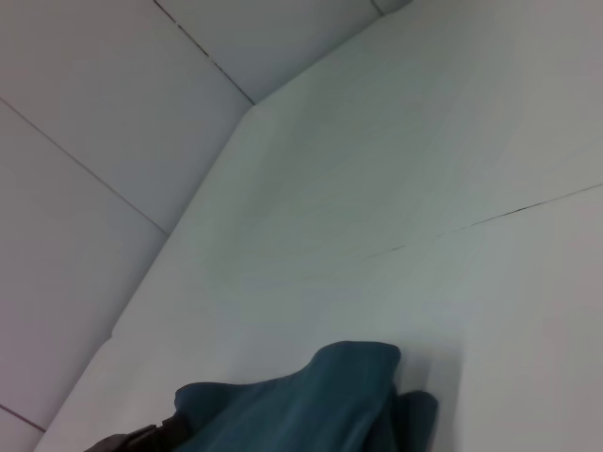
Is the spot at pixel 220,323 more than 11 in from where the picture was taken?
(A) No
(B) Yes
(B)
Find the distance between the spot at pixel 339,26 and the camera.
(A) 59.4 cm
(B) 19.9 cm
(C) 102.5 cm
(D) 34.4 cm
(C)
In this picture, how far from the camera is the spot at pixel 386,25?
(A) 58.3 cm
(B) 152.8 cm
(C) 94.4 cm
(C)
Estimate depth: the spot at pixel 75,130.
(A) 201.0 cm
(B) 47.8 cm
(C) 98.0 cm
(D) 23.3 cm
(C)
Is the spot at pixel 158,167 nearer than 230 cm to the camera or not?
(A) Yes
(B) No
(A)
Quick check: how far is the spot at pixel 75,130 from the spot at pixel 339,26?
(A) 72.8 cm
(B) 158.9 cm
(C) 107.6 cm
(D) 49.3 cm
(D)
